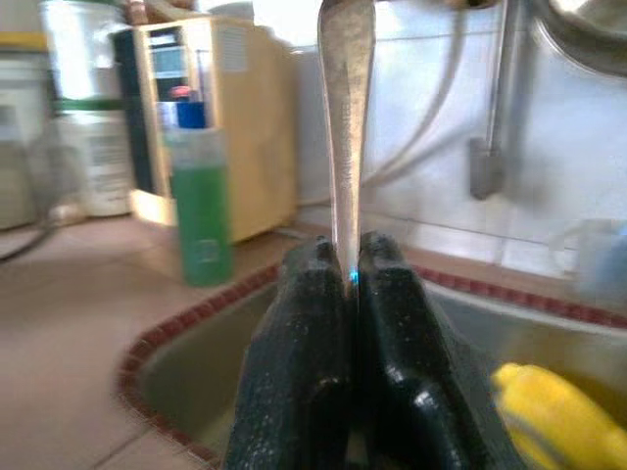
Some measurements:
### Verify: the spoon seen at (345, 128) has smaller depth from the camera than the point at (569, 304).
Yes.

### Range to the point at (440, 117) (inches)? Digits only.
19.3

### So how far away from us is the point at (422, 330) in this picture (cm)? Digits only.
6.2

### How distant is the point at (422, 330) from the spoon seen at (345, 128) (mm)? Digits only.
53

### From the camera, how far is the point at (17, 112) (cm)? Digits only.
62.3

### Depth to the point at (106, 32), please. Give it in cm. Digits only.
60.7

